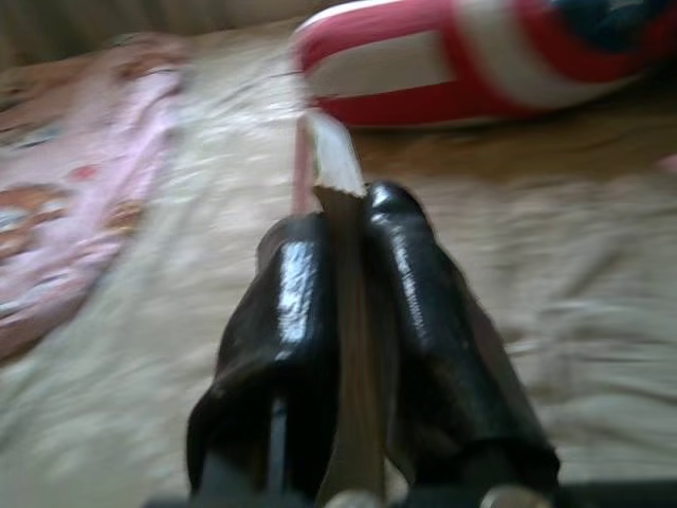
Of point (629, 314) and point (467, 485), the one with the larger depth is point (629, 314).
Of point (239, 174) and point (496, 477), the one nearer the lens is point (496, 477).
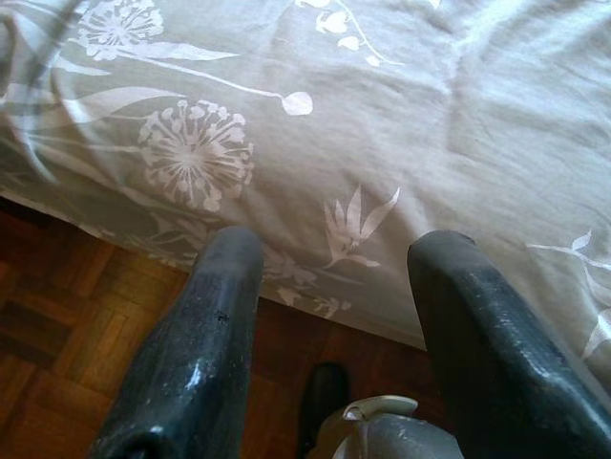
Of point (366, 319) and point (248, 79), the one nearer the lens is point (248, 79).
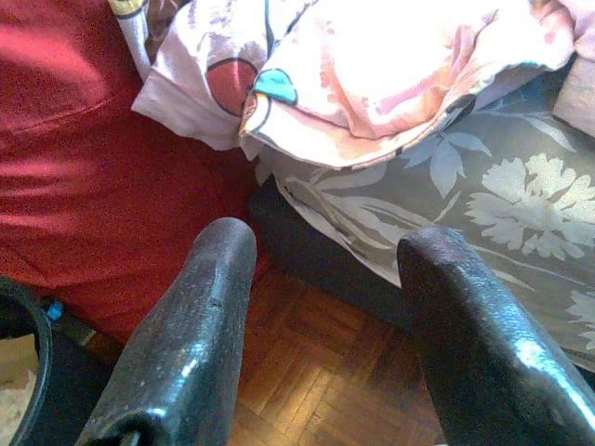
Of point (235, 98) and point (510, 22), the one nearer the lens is point (510, 22).
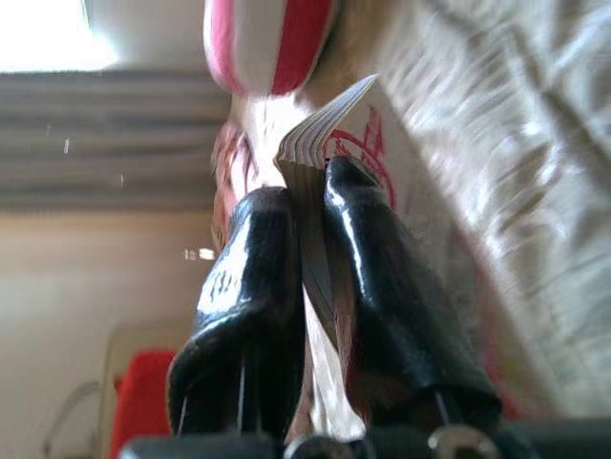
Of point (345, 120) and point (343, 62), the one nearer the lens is point (345, 120).
